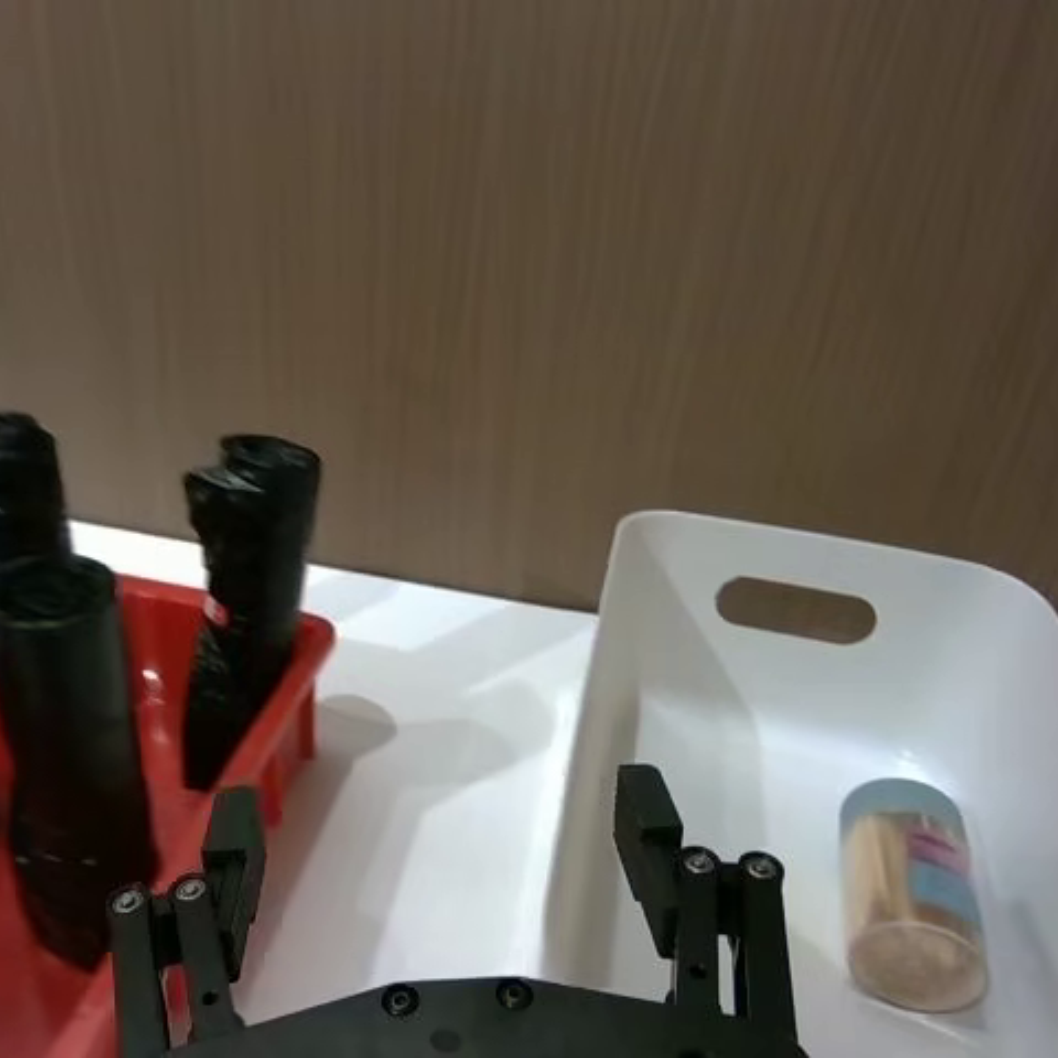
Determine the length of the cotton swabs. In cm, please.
8.7 cm
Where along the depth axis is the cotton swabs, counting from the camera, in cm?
32.4 cm
